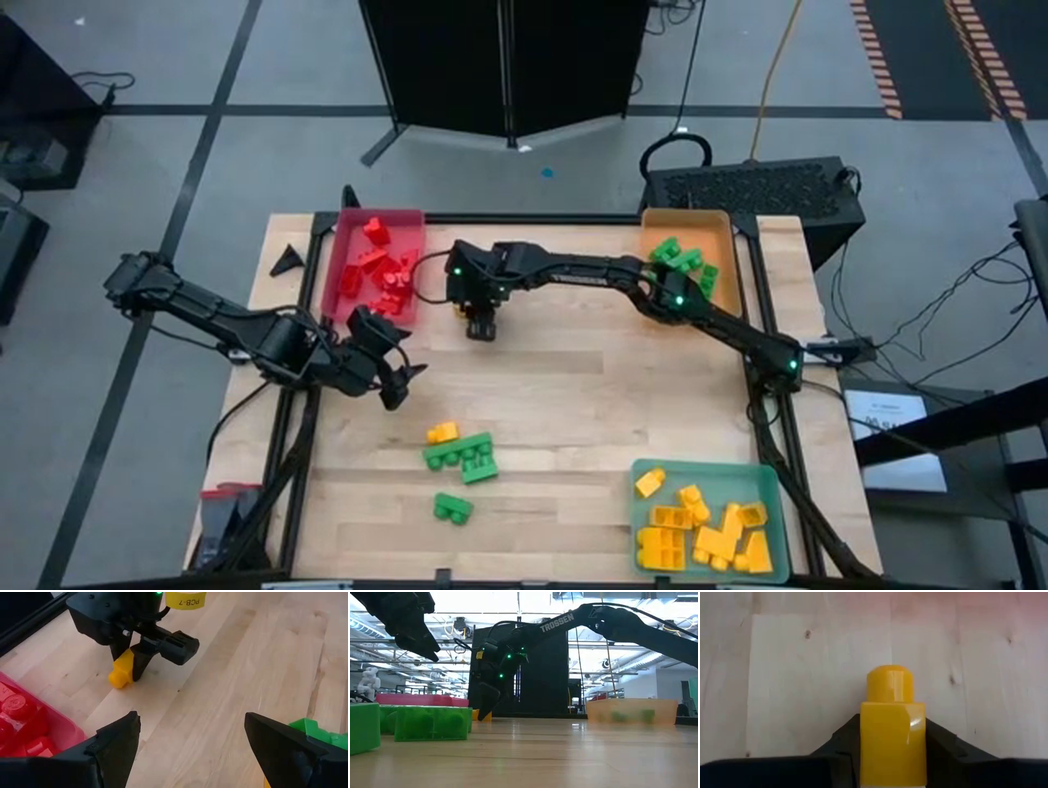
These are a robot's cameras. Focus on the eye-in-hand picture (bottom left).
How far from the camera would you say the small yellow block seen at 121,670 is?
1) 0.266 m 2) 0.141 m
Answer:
1) 0.266 m
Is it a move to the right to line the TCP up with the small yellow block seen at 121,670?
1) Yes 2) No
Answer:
2) No
